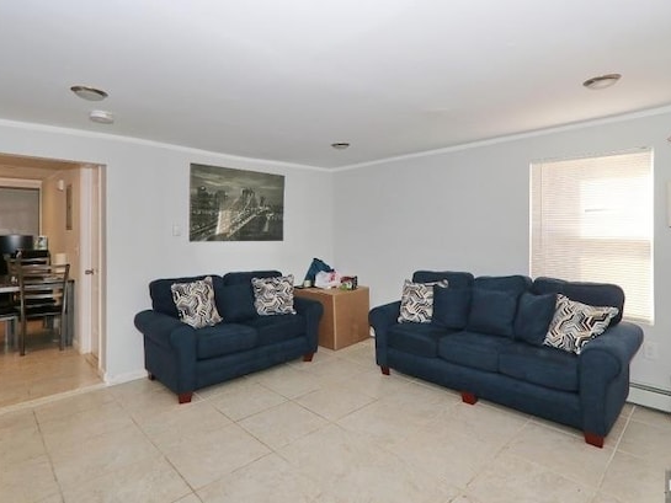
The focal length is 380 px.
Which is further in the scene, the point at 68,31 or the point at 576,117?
the point at 576,117

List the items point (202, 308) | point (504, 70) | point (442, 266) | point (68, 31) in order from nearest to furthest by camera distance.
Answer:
point (68, 31) → point (504, 70) → point (202, 308) → point (442, 266)

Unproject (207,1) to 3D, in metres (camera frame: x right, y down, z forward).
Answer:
(-0.50, -0.98, 1.50)

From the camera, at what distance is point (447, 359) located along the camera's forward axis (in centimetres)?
308

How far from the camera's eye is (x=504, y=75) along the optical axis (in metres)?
2.15

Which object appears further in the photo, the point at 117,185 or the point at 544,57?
the point at 117,185

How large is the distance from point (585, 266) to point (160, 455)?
11.5ft

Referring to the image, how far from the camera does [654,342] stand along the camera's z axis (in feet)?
9.22

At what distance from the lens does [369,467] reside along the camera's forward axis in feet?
7.15

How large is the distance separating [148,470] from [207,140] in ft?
9.06

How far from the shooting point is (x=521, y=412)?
109 inches

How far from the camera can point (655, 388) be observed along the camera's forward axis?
2.79m

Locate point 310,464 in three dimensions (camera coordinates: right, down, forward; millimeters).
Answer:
(-142, 1249, 2231)

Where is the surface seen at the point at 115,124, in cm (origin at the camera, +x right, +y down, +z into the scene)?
(-179, -103, 316)

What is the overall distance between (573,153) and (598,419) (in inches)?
84.1

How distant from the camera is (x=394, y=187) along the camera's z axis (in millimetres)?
4614

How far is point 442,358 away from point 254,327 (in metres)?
1.71

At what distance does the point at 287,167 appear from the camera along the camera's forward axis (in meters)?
4.95

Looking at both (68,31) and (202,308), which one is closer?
(68,31)

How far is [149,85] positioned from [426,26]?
166 centimetres

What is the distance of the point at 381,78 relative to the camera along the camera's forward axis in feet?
7.23

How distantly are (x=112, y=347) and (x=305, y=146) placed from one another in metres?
2.67

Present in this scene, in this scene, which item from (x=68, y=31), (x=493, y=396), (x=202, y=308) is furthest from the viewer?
(x=202, y=308)
